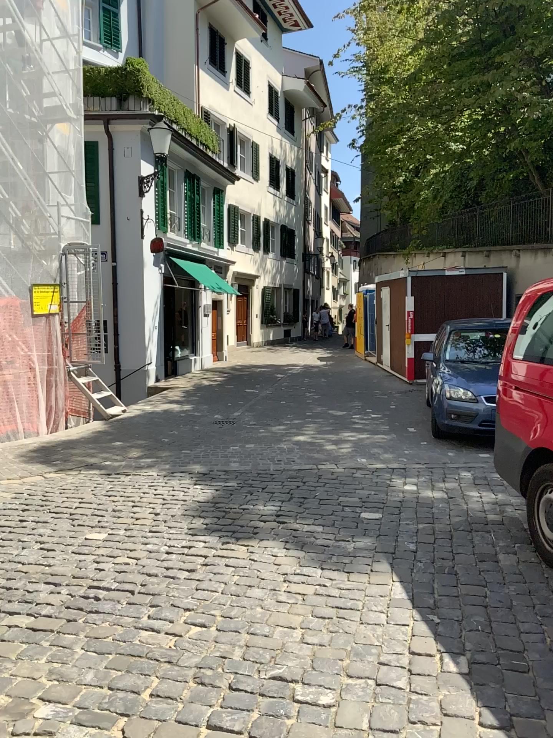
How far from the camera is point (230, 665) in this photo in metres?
2.72

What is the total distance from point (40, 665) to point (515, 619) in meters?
2.30

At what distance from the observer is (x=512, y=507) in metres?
4.90

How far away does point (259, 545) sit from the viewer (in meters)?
4.20

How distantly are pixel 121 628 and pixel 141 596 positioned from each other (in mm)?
362

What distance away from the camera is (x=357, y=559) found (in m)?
3.99

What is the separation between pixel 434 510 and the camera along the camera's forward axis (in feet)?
15.9

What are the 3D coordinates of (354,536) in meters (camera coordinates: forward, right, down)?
(4.38, 0.54, 1.20)

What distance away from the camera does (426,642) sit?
2.91 m

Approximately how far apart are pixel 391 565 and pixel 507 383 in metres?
1.63

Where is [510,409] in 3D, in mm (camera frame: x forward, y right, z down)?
(4434, 1672, 306)

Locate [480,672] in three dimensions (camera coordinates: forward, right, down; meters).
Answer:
(2.68, 0.89, 1.33)

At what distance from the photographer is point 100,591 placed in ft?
11.3

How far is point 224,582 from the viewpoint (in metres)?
3.60

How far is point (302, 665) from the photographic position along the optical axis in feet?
8.98
